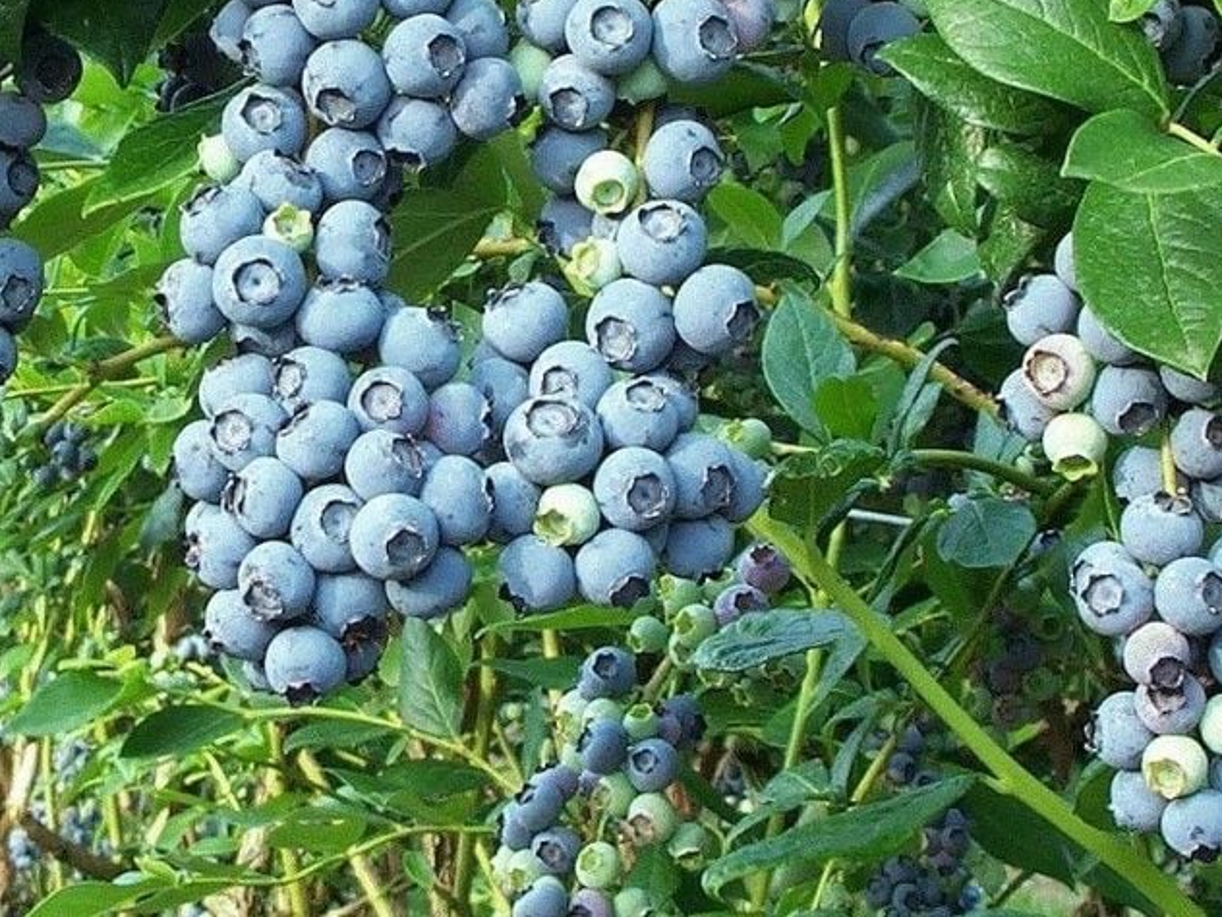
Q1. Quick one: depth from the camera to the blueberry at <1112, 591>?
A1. About 64.1cm

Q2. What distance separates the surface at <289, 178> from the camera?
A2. About 57.5cm

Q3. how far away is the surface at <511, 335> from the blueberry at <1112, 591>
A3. About 14.0cm

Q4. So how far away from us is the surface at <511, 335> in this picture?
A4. About 57.5cm

